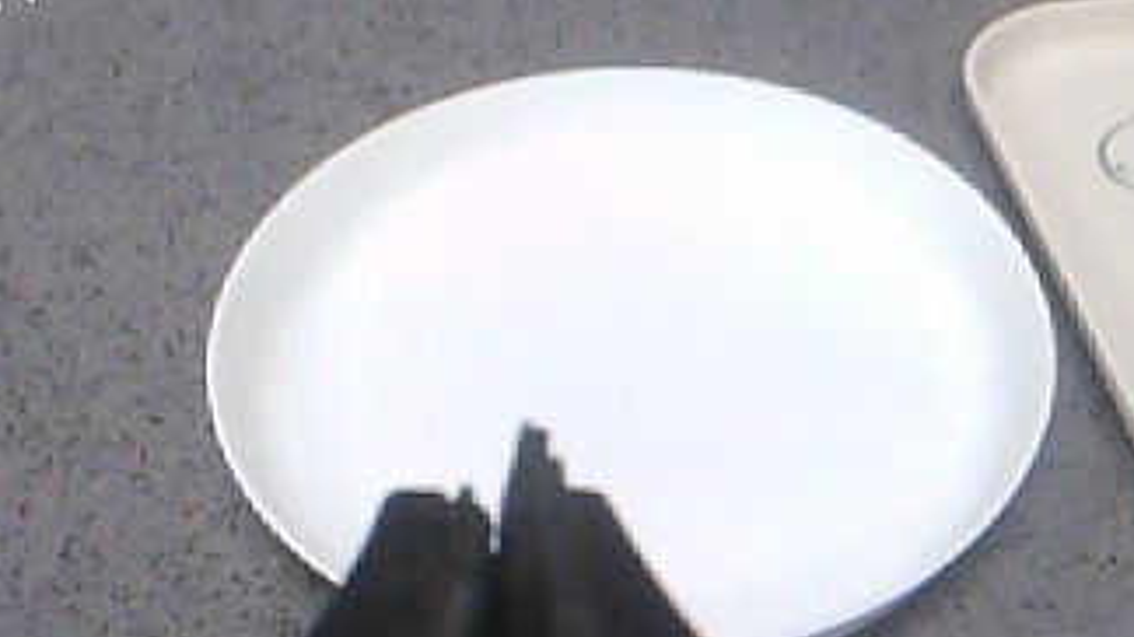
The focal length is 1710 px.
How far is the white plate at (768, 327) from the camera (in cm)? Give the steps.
Real span ≈ 18.4 cm
Opposite edges: (235, 265), (1040, 434)
Apparent span = √((1040 - 235)² + (434 - 265)²) = 823 px
Distance from the camera = focal length × real span / apparent span = 1710 × 18.4 / 823 = 38.2 cm
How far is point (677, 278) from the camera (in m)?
0.421
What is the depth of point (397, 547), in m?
0.110
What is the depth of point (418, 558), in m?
0.108
